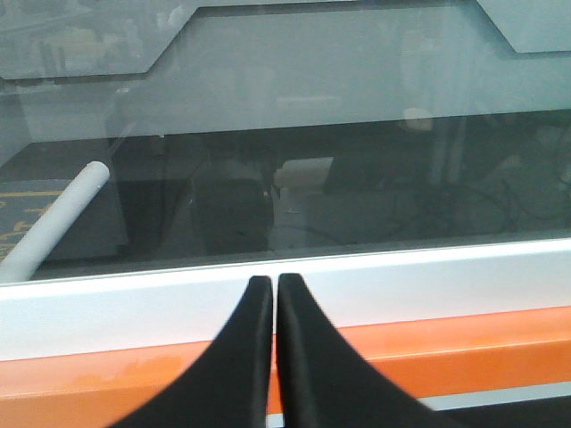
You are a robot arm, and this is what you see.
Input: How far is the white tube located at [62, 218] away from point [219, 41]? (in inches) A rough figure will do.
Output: approximately 19 inches
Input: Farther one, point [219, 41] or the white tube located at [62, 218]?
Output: point [219, 41]
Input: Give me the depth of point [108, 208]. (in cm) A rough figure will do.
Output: approximately 62 centimetres
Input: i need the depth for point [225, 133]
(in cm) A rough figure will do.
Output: approximately 92 centimetres
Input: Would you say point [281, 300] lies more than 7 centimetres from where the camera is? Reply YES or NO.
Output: YES
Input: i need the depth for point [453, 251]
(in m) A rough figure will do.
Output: approximately 0.21 metres
